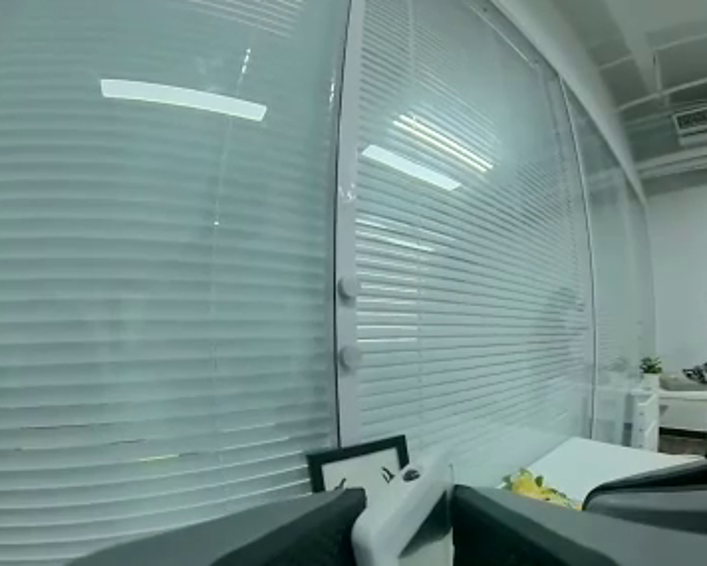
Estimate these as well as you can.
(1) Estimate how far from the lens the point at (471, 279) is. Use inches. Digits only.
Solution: 23.2
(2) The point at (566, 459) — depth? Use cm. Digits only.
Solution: 59.8
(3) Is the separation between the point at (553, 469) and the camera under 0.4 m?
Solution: no
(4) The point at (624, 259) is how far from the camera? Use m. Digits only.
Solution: 1.367
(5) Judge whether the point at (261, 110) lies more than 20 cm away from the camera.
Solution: yes
